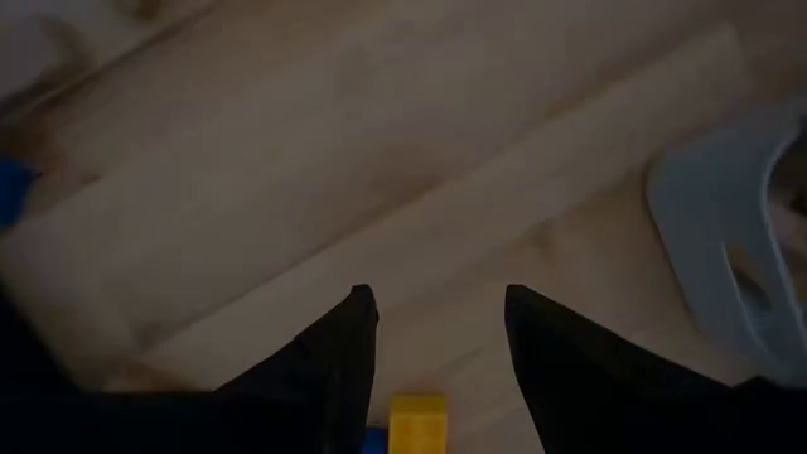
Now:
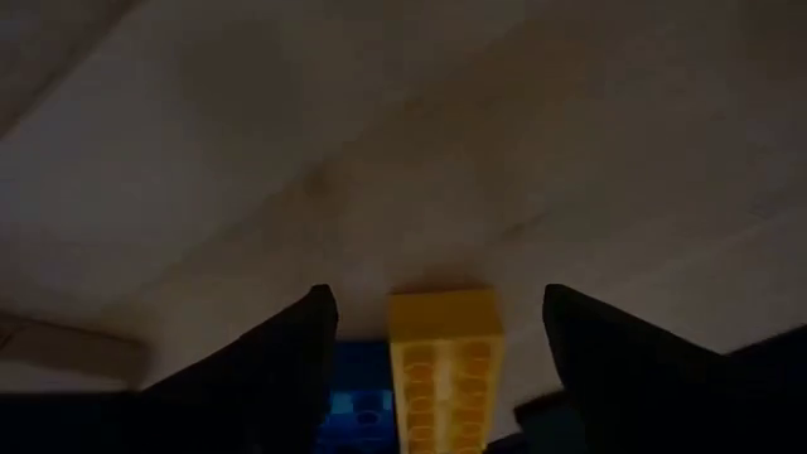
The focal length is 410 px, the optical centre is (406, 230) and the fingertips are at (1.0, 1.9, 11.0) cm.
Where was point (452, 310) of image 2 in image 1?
[425, 403]
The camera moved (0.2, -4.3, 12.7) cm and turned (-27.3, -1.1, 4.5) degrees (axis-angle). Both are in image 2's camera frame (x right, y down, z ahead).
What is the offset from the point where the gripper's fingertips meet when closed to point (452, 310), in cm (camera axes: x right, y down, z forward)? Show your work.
Same point in image 1: (425, 403)
Lens distortion: small
Without the rotation = (425, 403) rotated by (27.3, 1.1, -4.5) degrees = (436, 196)
Shift in y = 196 - 310 = -114 px
Pixels from centre = 196 - 230 = -34 px
Depth = (focal length × move down - pixels from centre × move ahead) / shift = (410 × (-4.3) - (-34) × 12.7) / (-114) = (-1763 - (-431.8)) / (-114) = -1331.2 / (-114) = 11.7 cm
Right of the camera = (x - centre x) × depth / focal length = (452 - 406) × 11.7 / 410 = 1.3 cm
Down from the camera = (y - centre y) × depth / focal length = (310 - 230) × 11.7 / 410 = 2.3 cm
From the fingertips = (right, down, depth) - fingertips = (1.3, 2.3, 11.7) - (1.0, 1.9, 11.0) = (0.3, 0.4, 0.7) cm
Between the fingers? maybe
